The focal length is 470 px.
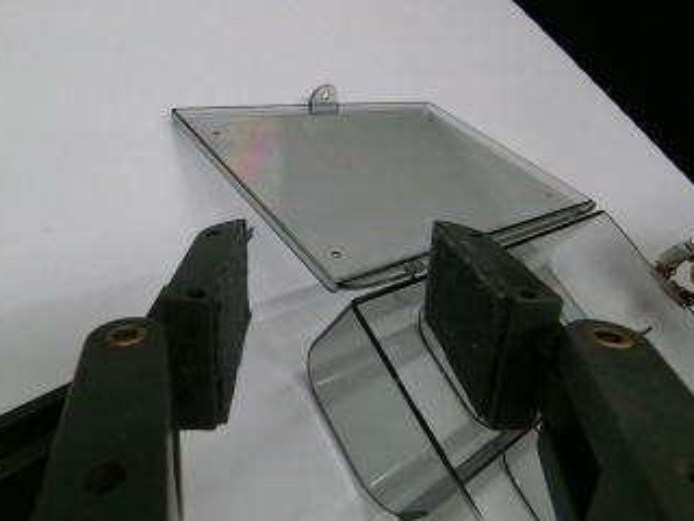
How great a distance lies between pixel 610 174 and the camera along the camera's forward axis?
0.412 m

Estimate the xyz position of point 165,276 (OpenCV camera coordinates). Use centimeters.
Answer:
(-6.6, 0.6, 16.5)

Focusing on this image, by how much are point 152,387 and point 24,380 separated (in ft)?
0.314

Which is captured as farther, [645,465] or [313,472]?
[313,472]

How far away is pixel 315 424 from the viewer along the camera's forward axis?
162 millimetres

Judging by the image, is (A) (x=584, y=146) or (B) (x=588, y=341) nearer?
(B) (x=588, y=341)

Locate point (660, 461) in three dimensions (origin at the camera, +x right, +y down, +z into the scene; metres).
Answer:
(0.033, 0.021, 0.053)

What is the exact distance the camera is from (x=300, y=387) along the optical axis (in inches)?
6.59

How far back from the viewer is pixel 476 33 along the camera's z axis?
1.496 feet

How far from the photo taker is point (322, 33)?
31.8 cm

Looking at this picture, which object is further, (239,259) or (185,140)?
(185,140)

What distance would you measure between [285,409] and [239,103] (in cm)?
15.6

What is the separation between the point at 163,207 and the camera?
0.181 m

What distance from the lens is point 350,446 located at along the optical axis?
0.157 meters

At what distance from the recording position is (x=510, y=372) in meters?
0.083

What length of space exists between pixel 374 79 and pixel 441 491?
0.860 feet

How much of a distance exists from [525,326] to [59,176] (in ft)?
0.545

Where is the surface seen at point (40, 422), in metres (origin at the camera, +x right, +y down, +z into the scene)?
(-0.044, 0.023, 0.063)

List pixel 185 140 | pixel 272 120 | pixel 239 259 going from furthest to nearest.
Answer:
1. pixel 272 120
2. pixel 185 140
3. pixel 239 259

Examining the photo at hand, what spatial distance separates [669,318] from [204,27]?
11.31 inches

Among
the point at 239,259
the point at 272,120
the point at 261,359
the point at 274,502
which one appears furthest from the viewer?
the point at 272,120

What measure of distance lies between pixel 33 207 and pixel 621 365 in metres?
0.174

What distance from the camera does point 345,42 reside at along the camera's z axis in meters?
0.326
